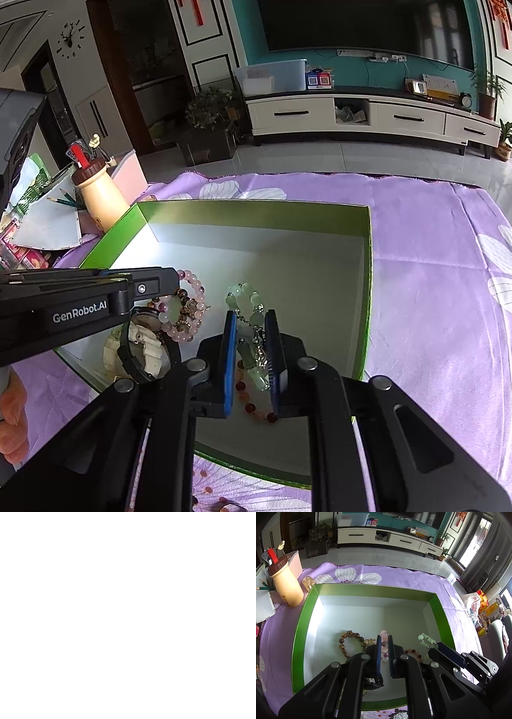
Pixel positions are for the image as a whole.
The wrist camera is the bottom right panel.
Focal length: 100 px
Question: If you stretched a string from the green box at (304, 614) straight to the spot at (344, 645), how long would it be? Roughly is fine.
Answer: 10 cm

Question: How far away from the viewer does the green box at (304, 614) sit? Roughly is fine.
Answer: 13 cm

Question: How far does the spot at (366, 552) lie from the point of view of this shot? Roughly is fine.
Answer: 126 cm

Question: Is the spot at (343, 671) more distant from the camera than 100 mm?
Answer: no

